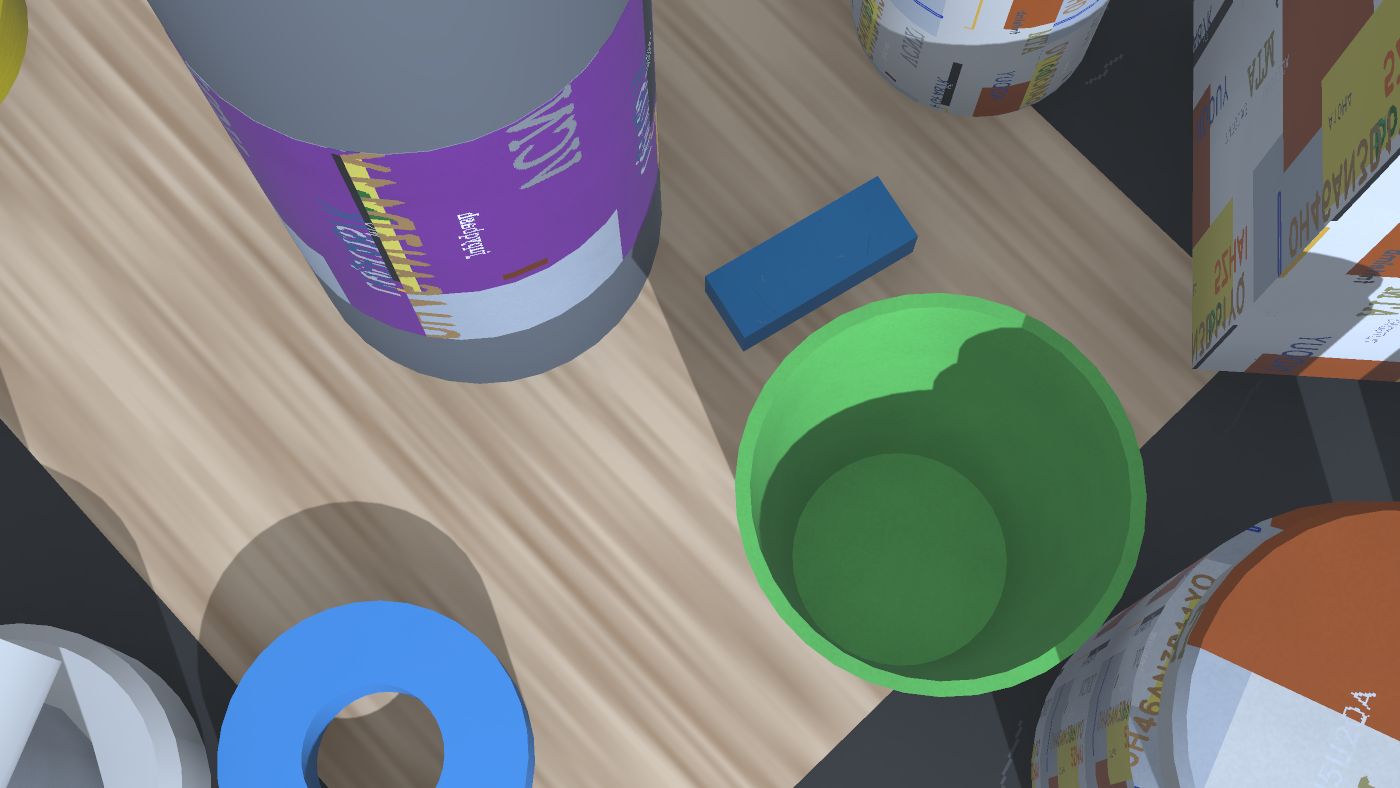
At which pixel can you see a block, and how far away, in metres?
(810, 263), 0.481 metres

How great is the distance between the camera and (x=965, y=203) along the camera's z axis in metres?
0.498

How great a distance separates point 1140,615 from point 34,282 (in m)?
0.281

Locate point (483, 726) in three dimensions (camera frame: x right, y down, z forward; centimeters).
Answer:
(-4.9, 7.5, 44.7)

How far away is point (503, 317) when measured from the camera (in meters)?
0.435

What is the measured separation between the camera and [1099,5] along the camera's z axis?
45.7 cm

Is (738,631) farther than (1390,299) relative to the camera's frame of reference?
Yes

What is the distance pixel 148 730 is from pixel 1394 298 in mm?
283

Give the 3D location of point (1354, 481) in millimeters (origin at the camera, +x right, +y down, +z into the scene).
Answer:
(158, 21, 481)

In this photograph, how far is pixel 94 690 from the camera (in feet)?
1.422

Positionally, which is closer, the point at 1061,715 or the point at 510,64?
the point at 510,64

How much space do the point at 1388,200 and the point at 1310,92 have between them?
0.040 m

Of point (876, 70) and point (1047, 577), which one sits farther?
point (876, 70)

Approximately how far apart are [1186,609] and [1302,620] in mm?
23

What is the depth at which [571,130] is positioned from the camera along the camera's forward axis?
35.8cm

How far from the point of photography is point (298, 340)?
489 mm

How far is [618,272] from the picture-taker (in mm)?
456

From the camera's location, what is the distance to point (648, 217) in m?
0.458
